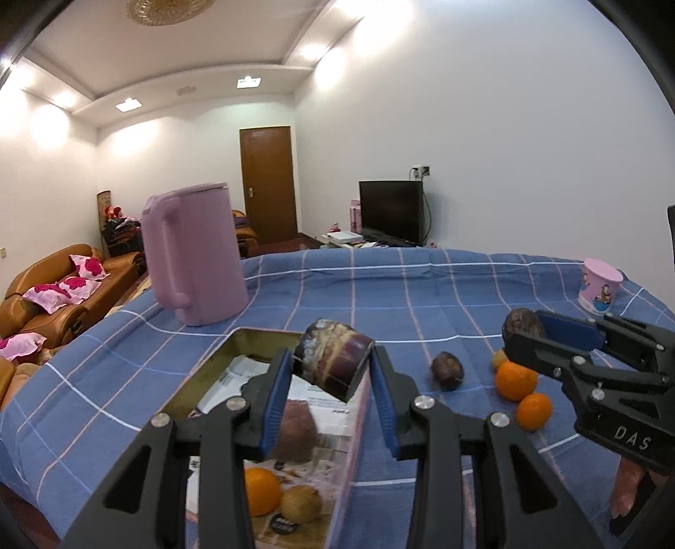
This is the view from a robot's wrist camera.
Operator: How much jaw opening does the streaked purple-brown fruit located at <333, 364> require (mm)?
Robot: roughly 32 mm
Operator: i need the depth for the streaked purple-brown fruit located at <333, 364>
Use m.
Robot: roughly 0.108 m
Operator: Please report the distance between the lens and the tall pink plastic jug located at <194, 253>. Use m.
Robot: roughly 0.336 m
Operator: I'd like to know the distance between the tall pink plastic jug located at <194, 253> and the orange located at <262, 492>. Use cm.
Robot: roughly 32.1 cm
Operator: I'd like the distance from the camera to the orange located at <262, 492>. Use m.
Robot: roughly 0.116 m
